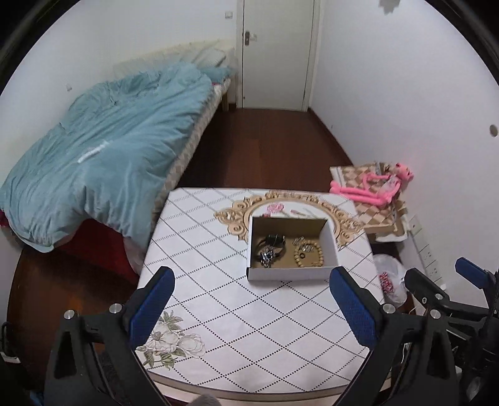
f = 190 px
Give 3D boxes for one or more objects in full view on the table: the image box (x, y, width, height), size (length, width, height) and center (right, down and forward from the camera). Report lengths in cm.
1. white cardboard box: [246, 217, 93, 64], [19.2, 13.5, 7.1], [9.3, 10.2, 40.2] cm

